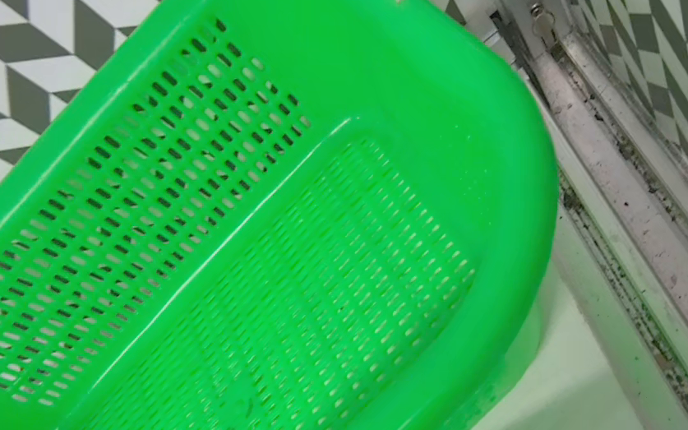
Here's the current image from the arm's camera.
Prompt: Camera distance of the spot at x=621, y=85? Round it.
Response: 28 centimetres

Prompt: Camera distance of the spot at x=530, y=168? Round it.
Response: 14 centimetres

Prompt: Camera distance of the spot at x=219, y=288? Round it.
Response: 35 centimetres

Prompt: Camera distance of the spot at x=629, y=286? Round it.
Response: 22 centimetres

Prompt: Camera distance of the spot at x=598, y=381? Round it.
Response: 20 centimetres

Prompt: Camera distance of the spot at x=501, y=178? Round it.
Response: 14 centimetres

